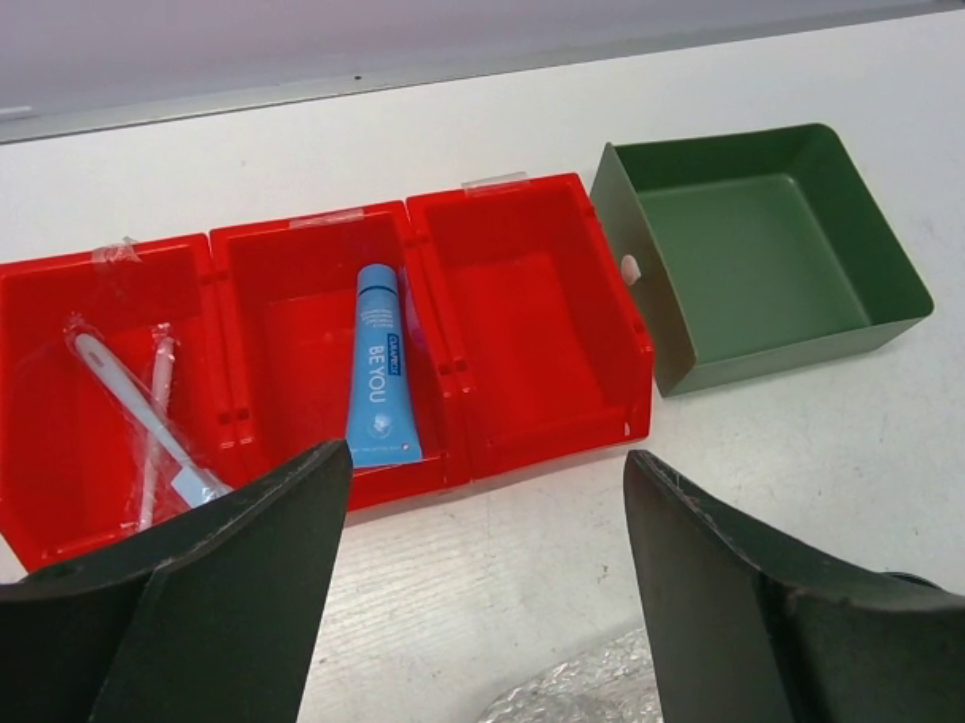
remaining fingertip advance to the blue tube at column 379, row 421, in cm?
About 13.8 centimeters, forward only.
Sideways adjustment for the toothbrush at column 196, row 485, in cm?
15.5 centimeters to the left to line up with the toothbrush at column 196, row 485.
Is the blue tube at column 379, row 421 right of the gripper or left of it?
I'm going with left.
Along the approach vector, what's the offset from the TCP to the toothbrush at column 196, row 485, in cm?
The toothbrush at column 196, row 485: 8.0 centimeters.
